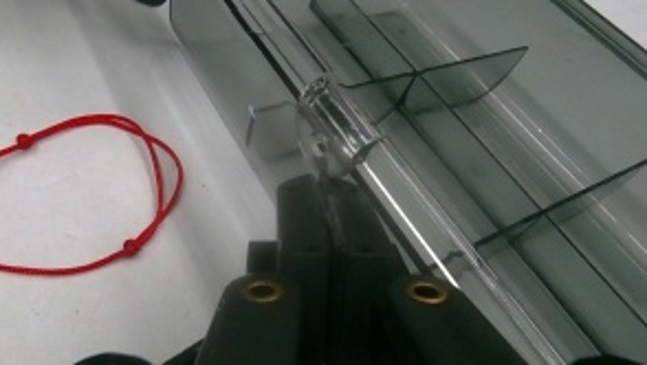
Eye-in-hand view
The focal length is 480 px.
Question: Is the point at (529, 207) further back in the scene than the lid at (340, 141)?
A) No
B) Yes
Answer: B

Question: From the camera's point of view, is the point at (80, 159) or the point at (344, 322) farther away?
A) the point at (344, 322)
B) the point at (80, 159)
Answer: B

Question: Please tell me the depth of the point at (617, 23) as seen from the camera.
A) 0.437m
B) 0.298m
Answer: B

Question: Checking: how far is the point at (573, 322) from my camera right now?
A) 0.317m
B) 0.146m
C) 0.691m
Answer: B

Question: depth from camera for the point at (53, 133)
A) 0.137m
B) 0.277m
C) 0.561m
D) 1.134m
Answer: A

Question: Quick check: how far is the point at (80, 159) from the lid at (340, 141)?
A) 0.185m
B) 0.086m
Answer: B

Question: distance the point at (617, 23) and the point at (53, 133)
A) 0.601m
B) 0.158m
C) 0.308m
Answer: C

